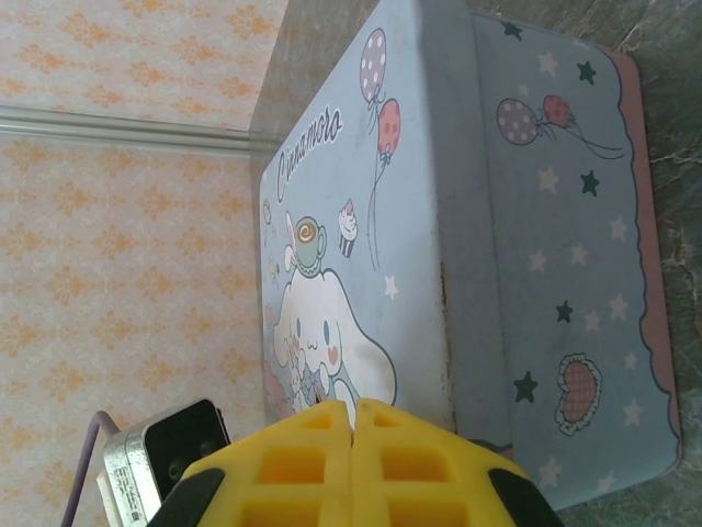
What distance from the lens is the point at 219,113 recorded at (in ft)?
2.379

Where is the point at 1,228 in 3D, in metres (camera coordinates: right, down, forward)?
(-0.534, -0.047, 0.641)

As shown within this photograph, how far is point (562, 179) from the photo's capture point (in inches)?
4.06

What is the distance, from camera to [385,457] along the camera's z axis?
7.0cm

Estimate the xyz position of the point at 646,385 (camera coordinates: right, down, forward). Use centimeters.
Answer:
(7.4, 3.2, 10.8)

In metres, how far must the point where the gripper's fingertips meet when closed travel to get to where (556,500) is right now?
0.048

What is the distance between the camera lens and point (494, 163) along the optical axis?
9.5 centimetres

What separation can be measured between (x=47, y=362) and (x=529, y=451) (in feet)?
2.414

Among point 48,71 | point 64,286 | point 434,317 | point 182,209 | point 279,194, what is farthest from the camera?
point 182,209

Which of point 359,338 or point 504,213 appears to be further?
point 359,338

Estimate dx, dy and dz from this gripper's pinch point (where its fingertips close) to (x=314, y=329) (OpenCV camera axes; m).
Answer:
(-0.015, -0.010, 0.060)

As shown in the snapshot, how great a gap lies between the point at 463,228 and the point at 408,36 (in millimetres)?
43

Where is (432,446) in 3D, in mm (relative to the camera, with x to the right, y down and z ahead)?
(13, 31, 71)

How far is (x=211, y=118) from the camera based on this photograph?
73.5 cm

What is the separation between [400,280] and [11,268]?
0.752 m

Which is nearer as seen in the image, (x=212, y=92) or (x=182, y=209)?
(x=212, y=92)

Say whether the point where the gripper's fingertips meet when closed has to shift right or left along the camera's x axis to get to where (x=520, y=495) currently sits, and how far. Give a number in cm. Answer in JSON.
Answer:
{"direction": "right", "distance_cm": 2.2}

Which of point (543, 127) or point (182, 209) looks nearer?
point (543, 127)

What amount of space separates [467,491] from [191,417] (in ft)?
0.527

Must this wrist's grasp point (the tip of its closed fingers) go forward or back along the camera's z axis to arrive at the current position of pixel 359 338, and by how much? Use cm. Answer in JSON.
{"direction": "forward", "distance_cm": 2.5}

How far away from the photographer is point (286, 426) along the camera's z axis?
78 mm

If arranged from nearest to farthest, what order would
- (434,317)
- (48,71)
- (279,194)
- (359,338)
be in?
(434,317) < (359,338) < (279,194) < (48,71)

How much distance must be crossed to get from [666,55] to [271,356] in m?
0.188

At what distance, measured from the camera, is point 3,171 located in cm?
65.8

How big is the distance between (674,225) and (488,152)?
0.060 m

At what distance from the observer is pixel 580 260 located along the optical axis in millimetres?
103

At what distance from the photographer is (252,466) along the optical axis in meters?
0.066
